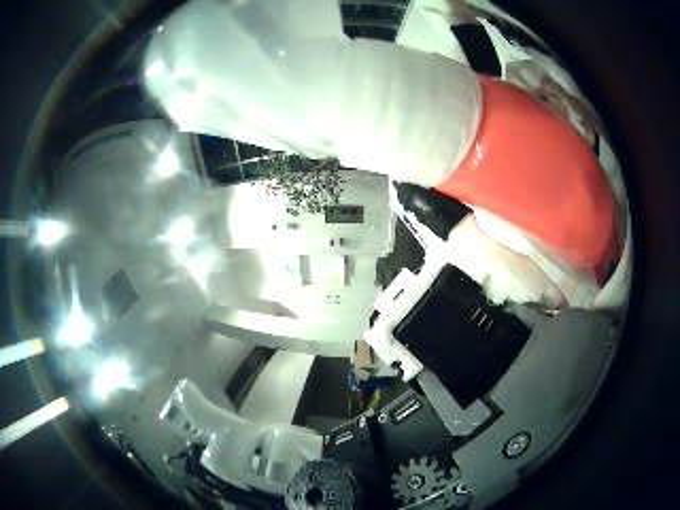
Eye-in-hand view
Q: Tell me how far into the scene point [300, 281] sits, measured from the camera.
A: 3.83 m
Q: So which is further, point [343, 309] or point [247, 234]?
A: Point [343, 309]
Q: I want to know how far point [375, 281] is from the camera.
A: 3.74 m
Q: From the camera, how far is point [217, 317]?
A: 3.21 m
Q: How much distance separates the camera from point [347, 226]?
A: 3.29 m
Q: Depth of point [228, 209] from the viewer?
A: 3.19 m
